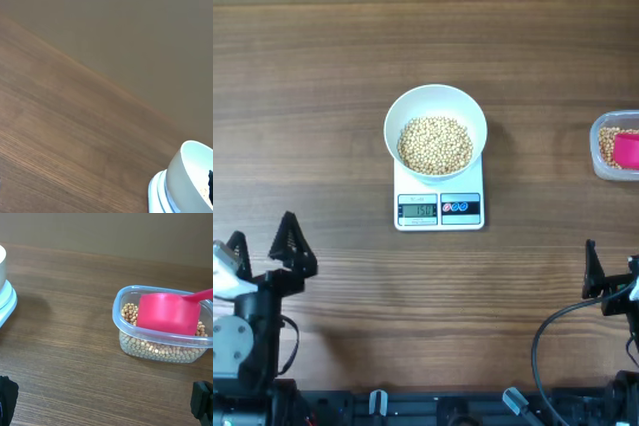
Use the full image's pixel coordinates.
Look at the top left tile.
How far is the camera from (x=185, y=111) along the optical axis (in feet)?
2.167

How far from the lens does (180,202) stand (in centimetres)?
30.8

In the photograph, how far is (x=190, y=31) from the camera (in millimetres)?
546

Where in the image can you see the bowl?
[193,176]

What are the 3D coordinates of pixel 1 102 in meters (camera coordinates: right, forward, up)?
(-0.162, 0.355, 0.007)

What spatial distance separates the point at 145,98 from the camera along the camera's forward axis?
65.2cm

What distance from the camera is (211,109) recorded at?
0.648 m

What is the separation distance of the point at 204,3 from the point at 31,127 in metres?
0.463

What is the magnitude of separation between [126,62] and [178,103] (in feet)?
0.636

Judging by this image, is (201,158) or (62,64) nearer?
(201,158)

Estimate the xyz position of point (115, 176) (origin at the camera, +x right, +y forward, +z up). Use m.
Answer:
(0.015, 0.375, -0.113)

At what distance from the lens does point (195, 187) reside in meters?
0.287

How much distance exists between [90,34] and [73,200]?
41.3 centimetres

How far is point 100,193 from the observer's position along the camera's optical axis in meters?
0.331

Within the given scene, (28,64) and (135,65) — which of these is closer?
(28,64)

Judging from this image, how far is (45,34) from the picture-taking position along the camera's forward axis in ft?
1.939

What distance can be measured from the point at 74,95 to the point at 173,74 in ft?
0.931
